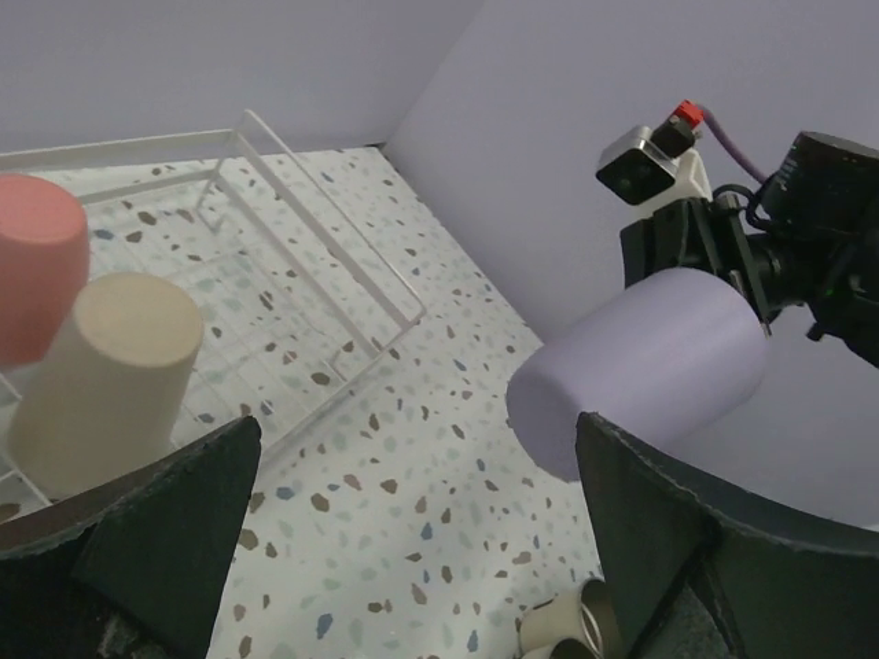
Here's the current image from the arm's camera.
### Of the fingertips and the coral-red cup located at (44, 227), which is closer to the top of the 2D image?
The coral-red cup located at (44, 227).

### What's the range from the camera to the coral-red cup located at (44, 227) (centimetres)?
29.0 cm.

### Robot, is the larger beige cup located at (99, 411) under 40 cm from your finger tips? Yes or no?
Yes.

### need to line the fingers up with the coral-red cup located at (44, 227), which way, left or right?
Left.

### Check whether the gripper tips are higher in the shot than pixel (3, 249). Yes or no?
No.

